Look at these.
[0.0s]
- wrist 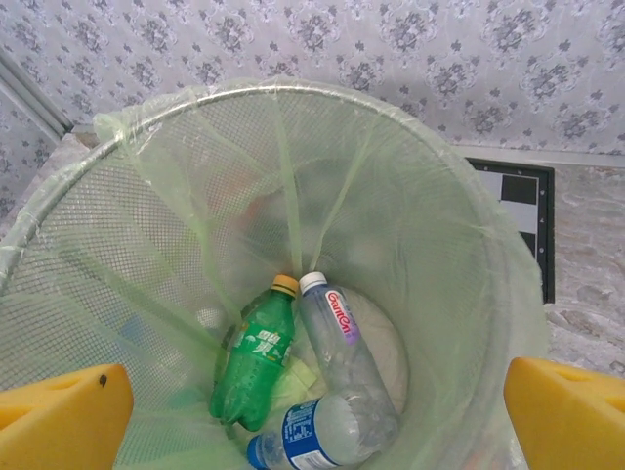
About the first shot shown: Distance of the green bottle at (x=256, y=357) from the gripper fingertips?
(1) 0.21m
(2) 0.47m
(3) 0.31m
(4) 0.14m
3
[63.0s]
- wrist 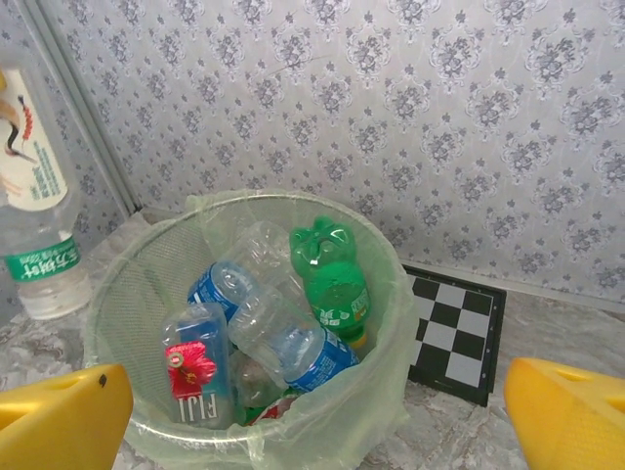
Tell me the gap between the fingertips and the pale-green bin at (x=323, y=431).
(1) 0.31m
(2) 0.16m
2
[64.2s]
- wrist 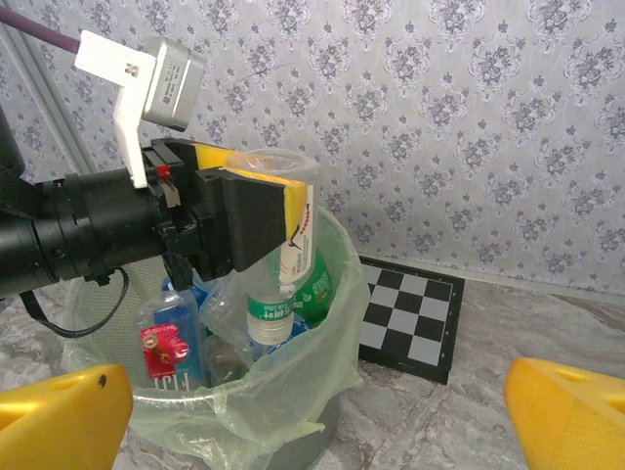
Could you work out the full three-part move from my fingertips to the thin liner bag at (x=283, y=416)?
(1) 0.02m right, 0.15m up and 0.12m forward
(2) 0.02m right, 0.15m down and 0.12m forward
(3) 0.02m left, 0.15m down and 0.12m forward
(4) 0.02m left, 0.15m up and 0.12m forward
3
